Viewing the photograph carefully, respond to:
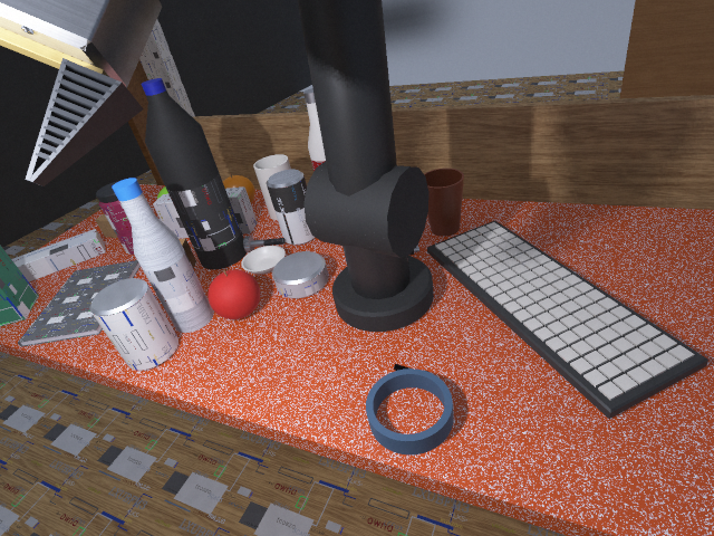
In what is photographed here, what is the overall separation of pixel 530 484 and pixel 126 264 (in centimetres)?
76.7

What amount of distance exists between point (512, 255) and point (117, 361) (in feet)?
1.941

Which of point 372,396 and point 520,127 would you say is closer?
point 372,396

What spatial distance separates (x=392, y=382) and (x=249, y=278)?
0.271 m

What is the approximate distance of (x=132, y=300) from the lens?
570 millimetres

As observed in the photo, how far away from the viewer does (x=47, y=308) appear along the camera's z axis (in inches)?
30.54

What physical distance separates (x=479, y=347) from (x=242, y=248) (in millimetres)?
461

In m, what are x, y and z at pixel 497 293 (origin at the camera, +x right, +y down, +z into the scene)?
(0.186, 0.033, 0.601)

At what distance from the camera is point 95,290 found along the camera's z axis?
2.610 ft

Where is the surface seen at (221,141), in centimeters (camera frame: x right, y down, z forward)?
(-35.0, -32.7, 116.9)

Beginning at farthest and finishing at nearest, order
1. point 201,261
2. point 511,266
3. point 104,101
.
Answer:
point 201,261 → point 511,266 → point 104,101

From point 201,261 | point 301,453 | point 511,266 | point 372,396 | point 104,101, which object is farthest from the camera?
point 301,453

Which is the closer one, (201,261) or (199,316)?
(199,316)

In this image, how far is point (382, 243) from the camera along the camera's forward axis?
0.521 metres

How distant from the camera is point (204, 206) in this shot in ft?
2.407

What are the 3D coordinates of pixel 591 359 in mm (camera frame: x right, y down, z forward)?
(255, 99, 491)

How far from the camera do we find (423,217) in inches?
22.65

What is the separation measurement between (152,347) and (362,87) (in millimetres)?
429

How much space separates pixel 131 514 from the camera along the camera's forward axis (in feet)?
4.794

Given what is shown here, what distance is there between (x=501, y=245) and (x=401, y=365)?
0.880 ft

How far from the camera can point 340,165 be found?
0.505 metres

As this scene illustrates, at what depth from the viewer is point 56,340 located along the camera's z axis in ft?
2.345
